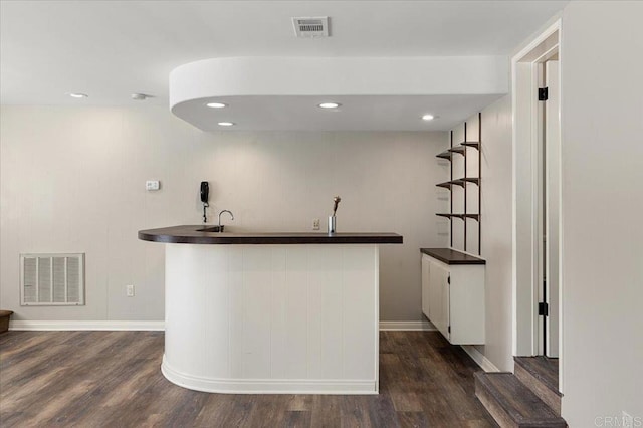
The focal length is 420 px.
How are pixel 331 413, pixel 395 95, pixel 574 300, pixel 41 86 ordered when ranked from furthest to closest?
pixel 41 86
pixel 395 95
pixel 331 413
pixel 574 300

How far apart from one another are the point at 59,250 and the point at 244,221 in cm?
214

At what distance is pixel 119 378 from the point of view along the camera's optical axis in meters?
3.37

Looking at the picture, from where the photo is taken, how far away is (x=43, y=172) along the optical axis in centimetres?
479

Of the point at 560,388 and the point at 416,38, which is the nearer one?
the point at 560,388

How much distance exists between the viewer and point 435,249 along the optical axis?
4551 millimetres

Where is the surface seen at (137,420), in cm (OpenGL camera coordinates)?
(-118, -132, -269)

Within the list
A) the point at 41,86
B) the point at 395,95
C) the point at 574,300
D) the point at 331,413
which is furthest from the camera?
the point at 41,86

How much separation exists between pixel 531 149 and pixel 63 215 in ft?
15.8

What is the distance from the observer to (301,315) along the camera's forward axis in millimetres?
3084

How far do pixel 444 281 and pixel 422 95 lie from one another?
1.64m

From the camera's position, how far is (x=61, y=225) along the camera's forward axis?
4.79 metres

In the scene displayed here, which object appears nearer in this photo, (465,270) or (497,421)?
(497,421)

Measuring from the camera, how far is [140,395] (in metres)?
3.05

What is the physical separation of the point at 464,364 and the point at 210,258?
2391mm

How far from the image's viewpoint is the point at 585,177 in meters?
2.24

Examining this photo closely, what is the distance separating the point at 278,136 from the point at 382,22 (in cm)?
228

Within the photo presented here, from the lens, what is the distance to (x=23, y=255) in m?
4.77

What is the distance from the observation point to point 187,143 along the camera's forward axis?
4.80 meters

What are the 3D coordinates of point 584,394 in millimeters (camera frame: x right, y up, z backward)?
(1395, -957, -2230)

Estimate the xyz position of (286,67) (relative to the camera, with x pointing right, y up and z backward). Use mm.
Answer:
(-269, 1133, -3256)

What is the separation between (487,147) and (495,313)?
1.37 metres

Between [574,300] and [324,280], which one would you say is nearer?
[574,300]
